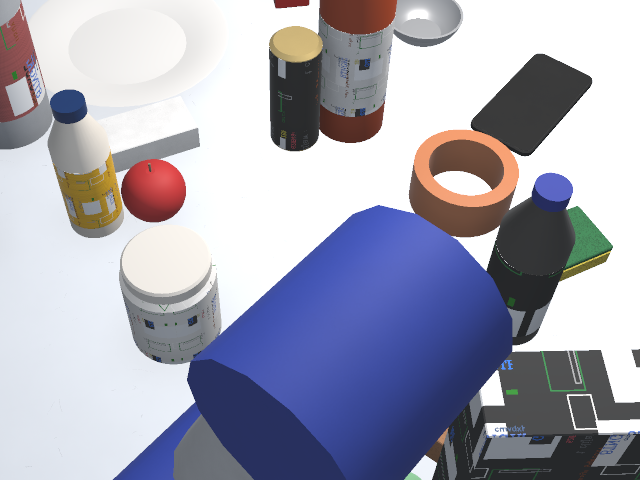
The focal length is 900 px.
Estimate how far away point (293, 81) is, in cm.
89.4
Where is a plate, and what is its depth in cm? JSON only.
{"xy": [127, 47], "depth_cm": 106.9}
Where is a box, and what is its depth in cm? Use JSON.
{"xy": [150, 133], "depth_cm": 94.7}
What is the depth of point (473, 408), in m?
0.516
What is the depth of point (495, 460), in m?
0.508
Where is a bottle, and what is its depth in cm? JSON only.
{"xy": [533, 253], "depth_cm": 73.2}
